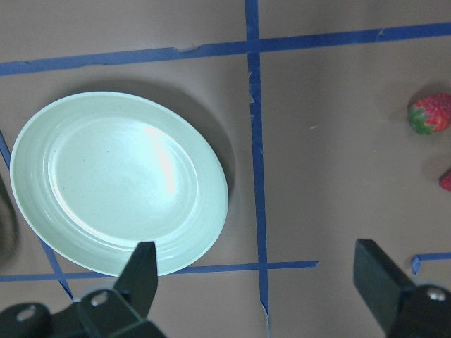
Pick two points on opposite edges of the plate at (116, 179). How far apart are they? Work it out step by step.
True size: about 19.3 cm
Edges: (11, 183), (226, 183)
Size in pixels = 226 - 11 = 215 px
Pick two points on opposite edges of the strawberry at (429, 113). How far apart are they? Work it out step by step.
True size: about 3.1 cm
Edges: (429, 95), (429, 134)
Size in pixels = 134 - 95 = 39 px
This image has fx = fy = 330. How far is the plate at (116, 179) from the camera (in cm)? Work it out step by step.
Distance = focal length * true size / size in pixels = 330 * 19.3 / 215 = 29.6 cm
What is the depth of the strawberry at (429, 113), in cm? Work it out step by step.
Distance = focal length * true size / size in pixels = 330 * 3.1 / 39 = 26.2 cm
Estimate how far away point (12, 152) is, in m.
0.309
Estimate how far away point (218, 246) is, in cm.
35.7
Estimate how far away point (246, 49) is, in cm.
26.2
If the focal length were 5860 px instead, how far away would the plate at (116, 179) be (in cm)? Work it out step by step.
Distance = focal length * true size / size in pixels = 5860 * 19.3 / 215 = 526.0 cm
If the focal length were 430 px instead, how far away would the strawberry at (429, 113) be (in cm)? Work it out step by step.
Distance = focal length * true size / size in pixels = 430 * 3.1 / 39 = 34.2 cm
